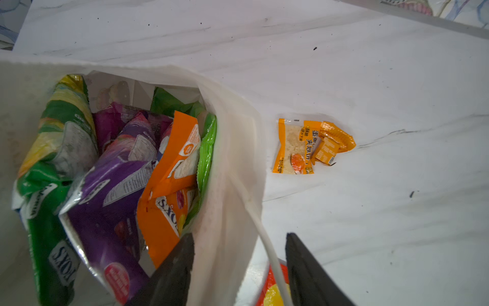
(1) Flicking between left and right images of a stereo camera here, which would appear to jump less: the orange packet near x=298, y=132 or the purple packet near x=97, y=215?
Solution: the orange packet
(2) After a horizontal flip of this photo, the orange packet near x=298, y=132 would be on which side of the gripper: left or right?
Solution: left
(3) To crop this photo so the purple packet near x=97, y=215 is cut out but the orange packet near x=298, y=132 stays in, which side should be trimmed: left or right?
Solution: left
